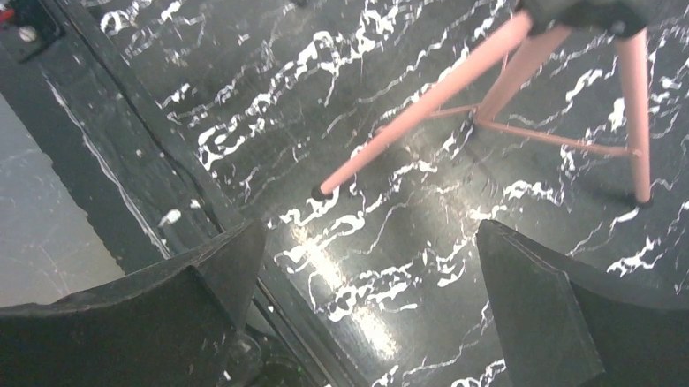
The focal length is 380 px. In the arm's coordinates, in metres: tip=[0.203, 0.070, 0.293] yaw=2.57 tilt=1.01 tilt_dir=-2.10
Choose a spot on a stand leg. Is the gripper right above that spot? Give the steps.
Stand leg: pixel (631, 47)
Spot straight below the gripper: (384, 229)
Error right in the picture ≈ 0.131 m
Error up in the picture ≈ 0.090 m
Picture right, in the arm's axes = (cos(yaw), sin(yaw)) = (cos(2.57), sin(2.57)) = (-0.841, 0.541)
Picture up, in the arm's axes = (-sin(yaw), cos(yaw)) = (-0.541, -0.841)
Move = error right * picture right + error up * picture up = 0.131 * (-0.841, 0.541) + 0.090 * (-0.541, -0.841) = (-0.159, -0.005) m
Target = tip + move = (0.203, 0.070) + (-0.159, -0.005) = (0.044, 0.065) m
Length of the move = sqrt((-0.159)^2 + (-0.005)^2) = 0.159 m
Lined up (within 0.02 m)? 0.159 >= 0.02, so no
